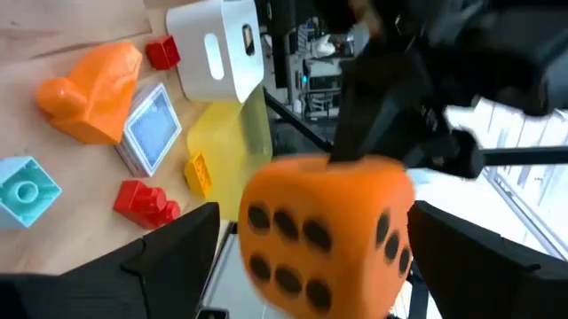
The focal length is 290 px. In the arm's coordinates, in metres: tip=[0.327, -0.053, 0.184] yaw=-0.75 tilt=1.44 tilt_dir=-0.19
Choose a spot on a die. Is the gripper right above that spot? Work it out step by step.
Die: pixel (326, 253)
Going straight down, the gripper lands: left of the picture
Offset right in the picture ≈ 0.023 m
Offset up in the picture ≈ -0.017 m
Picture right, in the arm's axes = (cos(yaw), sin(yaw)) = (cos(-0.75), sin(-0.75)) = (0.732, -0.682)
Picture up, in the arm's axes = (-sin(yaw), cos(yaw)) = (0.682, 0.732)
Move = offset right × picture right + offset up × picture up = 0.023 × (0.732, -0.682) + (-0.017) × (0.682, 0.732) = (0.005, -0.028) m
Target = tip + move = (0.327, -0.053) + (0.005, -0.028) = (0.332, -0.081) m
Length of the move = √(0.005² + (-0.028)²) = 0.028 m
Lined up (within 0.02 m)? 0.028 ≥ 0.02, so no
